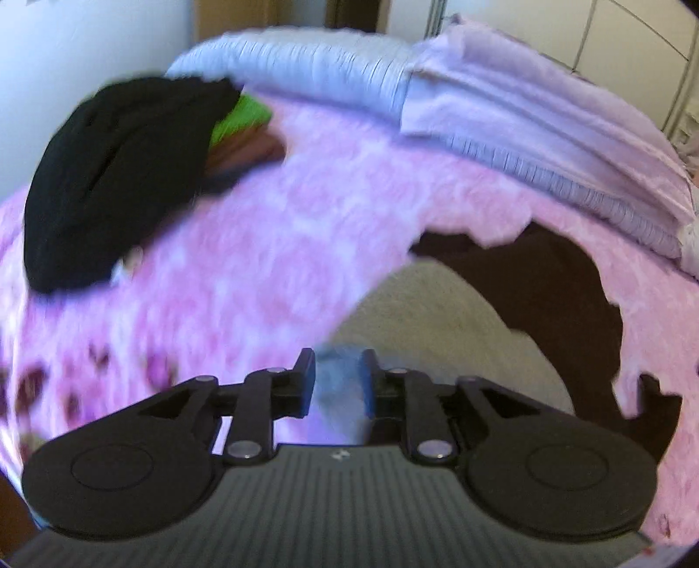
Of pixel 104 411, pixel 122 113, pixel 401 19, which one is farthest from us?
pixel 401 19

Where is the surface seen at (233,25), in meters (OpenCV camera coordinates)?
(-0.648, -1.541, 1.466)

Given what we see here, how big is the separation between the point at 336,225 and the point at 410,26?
1.952m

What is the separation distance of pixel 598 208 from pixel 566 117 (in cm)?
20.8

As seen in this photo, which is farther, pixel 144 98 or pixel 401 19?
pixel 401 19

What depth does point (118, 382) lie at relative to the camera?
0.729ft

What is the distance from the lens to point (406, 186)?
19.22 inches

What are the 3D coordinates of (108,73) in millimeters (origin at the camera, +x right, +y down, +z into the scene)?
(-1108, -978, 1024)

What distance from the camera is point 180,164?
32.6 centimetres

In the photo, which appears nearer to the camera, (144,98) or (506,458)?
(506,458)

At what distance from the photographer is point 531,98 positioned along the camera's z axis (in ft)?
1.520

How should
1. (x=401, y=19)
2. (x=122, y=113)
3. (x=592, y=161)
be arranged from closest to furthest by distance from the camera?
(x=122, y=113), (x=592, y=161), (x=401, y=19)

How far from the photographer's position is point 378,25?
162.4 centimetres

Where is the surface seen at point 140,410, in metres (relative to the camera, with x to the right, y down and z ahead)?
(-0.053, 0.035, 0.069)

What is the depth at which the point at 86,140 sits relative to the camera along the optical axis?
281 millimetres

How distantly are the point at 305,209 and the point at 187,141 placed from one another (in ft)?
0.579

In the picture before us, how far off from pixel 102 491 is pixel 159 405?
0.039 metres

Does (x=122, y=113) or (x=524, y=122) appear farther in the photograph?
(x=524, y=122)

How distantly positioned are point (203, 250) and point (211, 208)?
0.078m

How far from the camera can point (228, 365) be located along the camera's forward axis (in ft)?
0.851

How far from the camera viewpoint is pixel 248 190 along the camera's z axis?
0.426m

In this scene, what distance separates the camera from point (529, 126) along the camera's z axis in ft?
1.634

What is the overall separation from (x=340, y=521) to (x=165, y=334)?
27.3 centimetres
